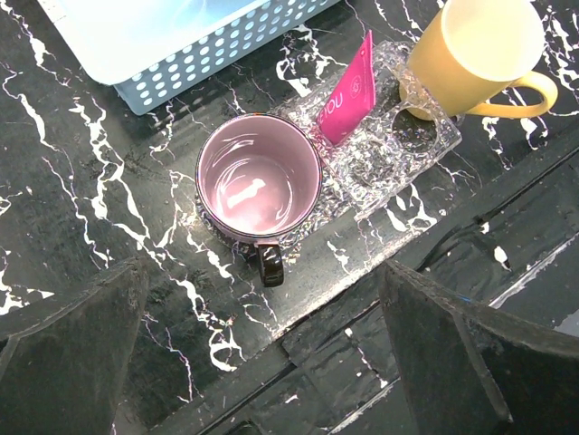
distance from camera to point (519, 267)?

Point (519, 267) sits about 388mm away.

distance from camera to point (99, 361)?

Point (99, 361) sits about 104mm away.

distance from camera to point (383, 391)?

Point (383, 391) sits about 348mm away.

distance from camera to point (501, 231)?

Point (501, 231) sits about 394mm away.

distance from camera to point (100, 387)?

Point (100, 387) sits about 105mm away.

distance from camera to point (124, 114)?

Point (124, 114) sits about 354mm away.

